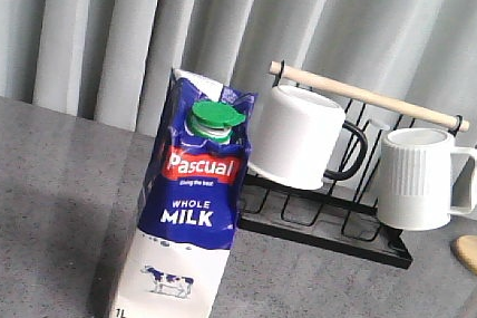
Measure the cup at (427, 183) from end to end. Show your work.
Physical size ≈ 11.5 cm
Endpoints: (422, 230), (433, 128)
Size in the image = √((433 - 422)² + (230 - 128)²) = 103 px
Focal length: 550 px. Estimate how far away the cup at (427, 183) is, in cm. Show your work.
Distance from the camera = focal length · physical size / size in the image = 550 · 11.5 / 103 = 61.4 cm
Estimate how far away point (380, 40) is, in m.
0.739
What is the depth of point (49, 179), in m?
0.591
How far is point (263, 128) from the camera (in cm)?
58.1
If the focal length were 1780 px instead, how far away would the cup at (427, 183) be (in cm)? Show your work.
Distance from the camera = focal length · physical size / size in the image = 1780 · 11.5 / 103 = 198.7 cm
